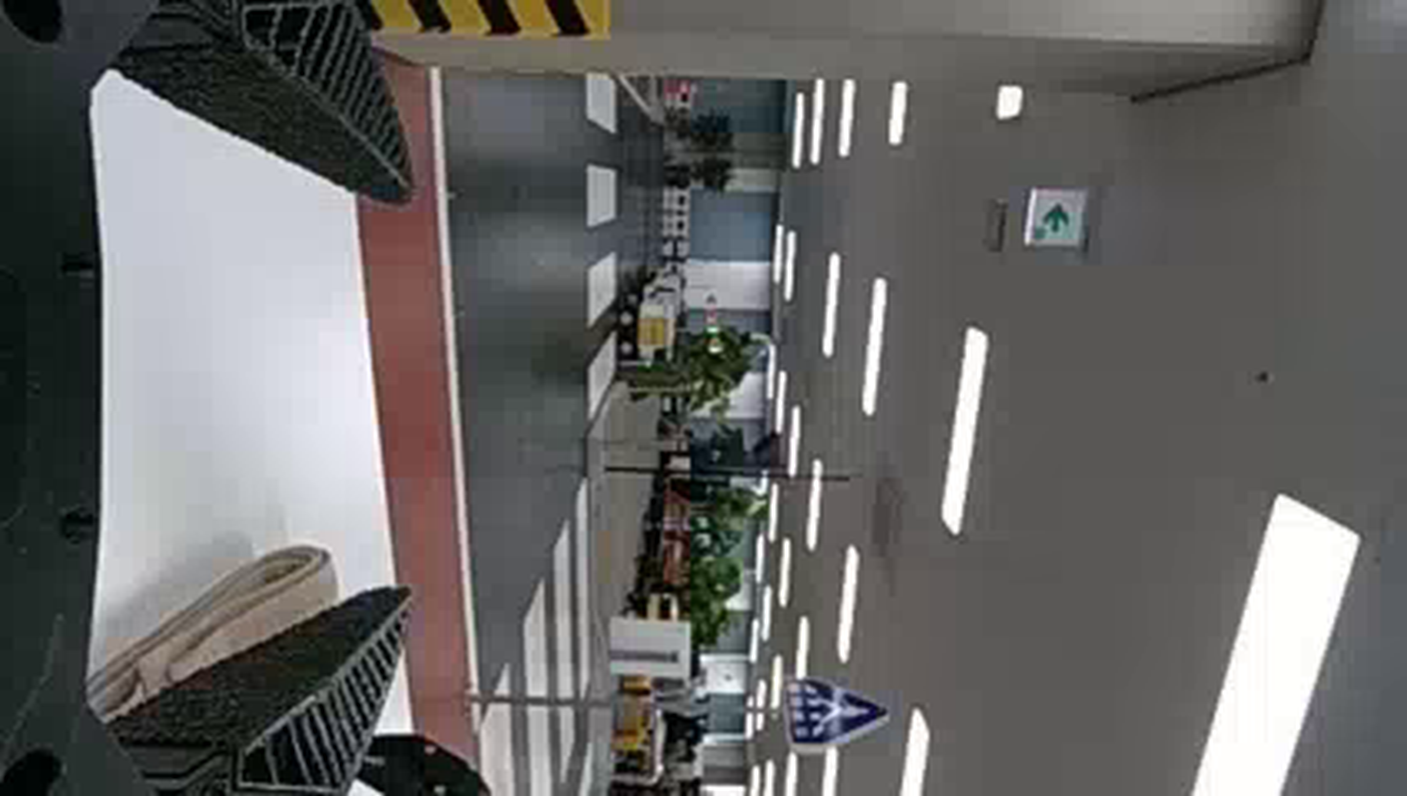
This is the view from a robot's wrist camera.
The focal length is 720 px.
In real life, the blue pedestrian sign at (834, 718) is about 49cm long.
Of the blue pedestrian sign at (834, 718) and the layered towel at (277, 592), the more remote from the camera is the blue pedestrian sign.
